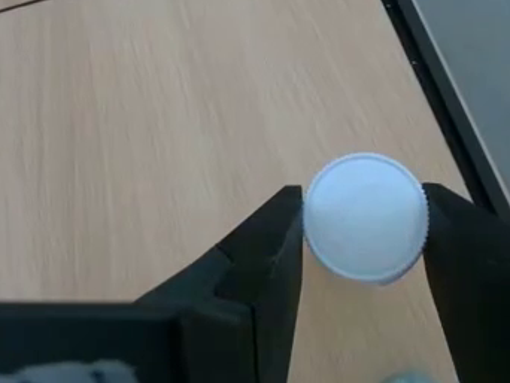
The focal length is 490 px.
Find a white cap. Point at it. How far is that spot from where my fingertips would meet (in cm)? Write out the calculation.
Where the fingertips would meet: at (359, 204), depth: about 10.9 cm
White cap: at (364, 200), depth: about 10.0 cm
Ahead = object depth - fingertip depth = 10.0 - 10.9 = -0.9 cm
Right of the fingertips: about 0.0 cm
Down from the fingertips: about -0.2 cm
Total distance = sqrt(ahead^2 + right^2 + down^2) = sqrt((-0.9)^2 + 0.0^2 + (-0.2)^2) = 0.9 cm
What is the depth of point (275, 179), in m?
0.161
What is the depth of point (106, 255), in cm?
15.2
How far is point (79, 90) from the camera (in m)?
0.169
